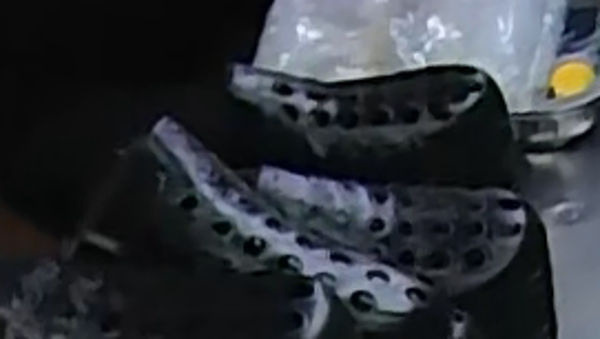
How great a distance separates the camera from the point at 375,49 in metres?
0.824

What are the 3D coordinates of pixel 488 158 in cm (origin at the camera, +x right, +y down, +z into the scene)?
(10.1, -0.6, 67.7)

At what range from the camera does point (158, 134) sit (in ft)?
1.673

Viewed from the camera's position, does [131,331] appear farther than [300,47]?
No

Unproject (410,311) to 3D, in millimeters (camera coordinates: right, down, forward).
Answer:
(44, 56, 502)

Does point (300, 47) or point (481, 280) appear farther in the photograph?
point (300, 47)

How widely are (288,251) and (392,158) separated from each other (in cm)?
15.9

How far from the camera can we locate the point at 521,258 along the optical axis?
59.8 centimetres

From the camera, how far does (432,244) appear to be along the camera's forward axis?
0.601 metres

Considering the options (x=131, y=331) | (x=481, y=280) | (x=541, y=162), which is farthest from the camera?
(x=541, y=162)

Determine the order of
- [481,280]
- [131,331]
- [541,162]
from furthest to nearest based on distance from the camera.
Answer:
[541,162] > [481,280] > [131,331]

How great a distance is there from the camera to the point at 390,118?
649 mm

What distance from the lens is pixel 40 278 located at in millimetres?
464

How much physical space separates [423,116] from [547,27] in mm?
234

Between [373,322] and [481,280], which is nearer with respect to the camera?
[373,322]

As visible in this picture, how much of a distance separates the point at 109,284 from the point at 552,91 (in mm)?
411

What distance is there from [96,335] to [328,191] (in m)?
0.195

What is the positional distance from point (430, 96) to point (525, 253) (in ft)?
0.334

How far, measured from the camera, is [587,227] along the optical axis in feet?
2.520

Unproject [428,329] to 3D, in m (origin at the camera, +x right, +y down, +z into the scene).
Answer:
(0.051, 0.064, 0.503)

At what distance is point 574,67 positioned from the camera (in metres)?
0.826

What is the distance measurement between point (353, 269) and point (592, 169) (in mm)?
350

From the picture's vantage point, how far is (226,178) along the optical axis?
0.508 metres
